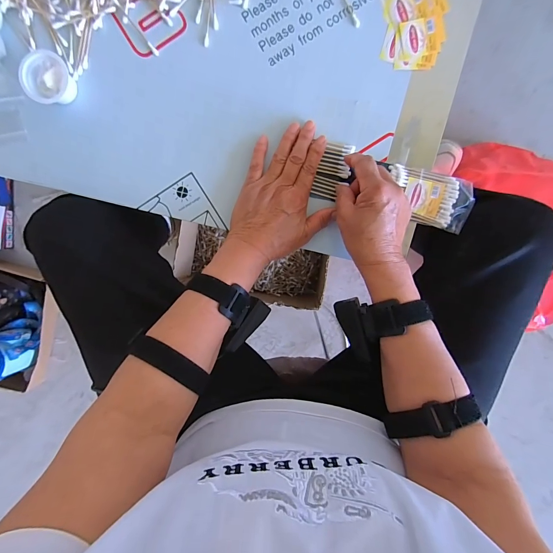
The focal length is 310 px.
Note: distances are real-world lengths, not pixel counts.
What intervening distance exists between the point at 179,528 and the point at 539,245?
1.330 feet

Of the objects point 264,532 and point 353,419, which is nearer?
point 264,532

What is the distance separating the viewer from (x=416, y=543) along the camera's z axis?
0.169m

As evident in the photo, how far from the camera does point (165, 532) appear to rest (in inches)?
6.64

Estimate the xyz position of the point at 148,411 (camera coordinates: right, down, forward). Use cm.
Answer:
(-10.5, 11.0, 25.8)

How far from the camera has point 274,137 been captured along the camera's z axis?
0.370 m

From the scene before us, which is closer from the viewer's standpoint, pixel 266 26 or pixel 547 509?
pixel 266 26

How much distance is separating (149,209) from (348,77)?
0.950 ft

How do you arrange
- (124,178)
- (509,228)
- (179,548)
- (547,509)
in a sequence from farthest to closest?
(547,509)
(124,178)
(509,228)
(179,548)

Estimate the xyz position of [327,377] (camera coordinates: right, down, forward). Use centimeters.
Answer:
(6.7, 12.9, 40.2)

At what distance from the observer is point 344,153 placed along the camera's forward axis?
1.198 feet

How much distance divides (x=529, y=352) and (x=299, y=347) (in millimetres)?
687

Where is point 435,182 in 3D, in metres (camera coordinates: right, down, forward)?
(0.188, -0.113, 0.354)

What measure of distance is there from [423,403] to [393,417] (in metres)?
0.040

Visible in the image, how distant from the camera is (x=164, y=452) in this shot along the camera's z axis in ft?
0.868

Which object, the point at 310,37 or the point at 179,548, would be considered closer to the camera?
the point at 179,548

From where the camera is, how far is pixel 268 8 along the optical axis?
1.126 ft

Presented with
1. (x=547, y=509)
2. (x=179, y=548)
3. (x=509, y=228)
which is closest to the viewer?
(x=179, y=548)

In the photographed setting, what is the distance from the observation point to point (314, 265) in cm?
80.5

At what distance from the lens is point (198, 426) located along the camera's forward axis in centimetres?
33.1

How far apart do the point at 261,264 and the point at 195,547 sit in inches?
9.48

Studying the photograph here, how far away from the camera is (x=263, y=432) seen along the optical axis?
0.978 feet

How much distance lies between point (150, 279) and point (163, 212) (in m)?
0.101
